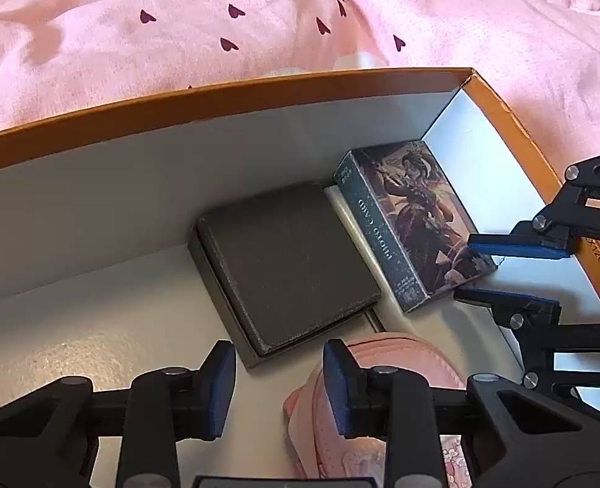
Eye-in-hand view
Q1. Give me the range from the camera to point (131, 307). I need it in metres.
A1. 0.198 metres

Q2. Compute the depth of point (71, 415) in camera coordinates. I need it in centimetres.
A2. 7.6 centimetres

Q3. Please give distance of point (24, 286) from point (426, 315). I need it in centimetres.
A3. 18.9 centimetres

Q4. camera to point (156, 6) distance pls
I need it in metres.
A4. 0.247 metres

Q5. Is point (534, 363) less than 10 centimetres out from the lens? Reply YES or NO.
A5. NO

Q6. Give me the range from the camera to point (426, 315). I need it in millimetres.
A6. 220 millimetres

